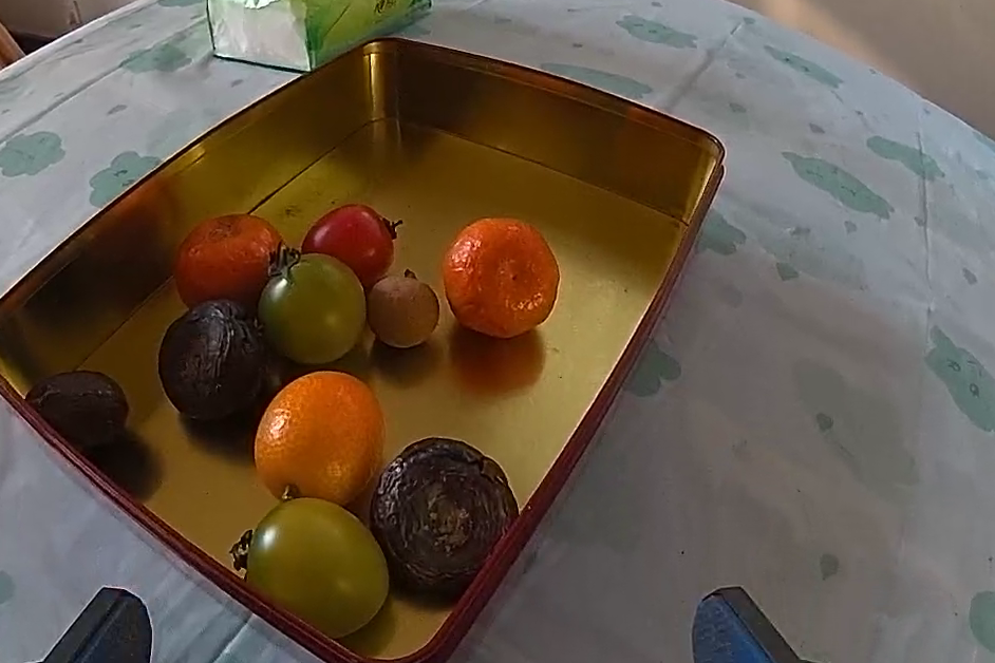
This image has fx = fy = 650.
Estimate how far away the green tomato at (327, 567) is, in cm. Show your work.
True span ≈ 3.7 cm
Edges: (258, 522), (383, 605)
Span in pixels = √((383 − 258)² + (605 − 522)²) = 150 px
Depth = focal length × true span ÷ span in pixels = 650 × 3.7 ÷ 150 = 16.0 cm
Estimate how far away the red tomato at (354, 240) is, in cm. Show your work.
True span ≈ 3.1 cm
Edges: (318, 220), (392, 261)
Span in pixels = √((392 − 318)² + (261 − 220)²) = 85 px
Depth = focal length × true span ÷ span in pixels = 650 × 3.1 ÷ 85 = 23.7 cm
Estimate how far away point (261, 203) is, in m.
0.276
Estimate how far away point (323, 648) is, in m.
0.123
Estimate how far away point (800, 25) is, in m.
0.574
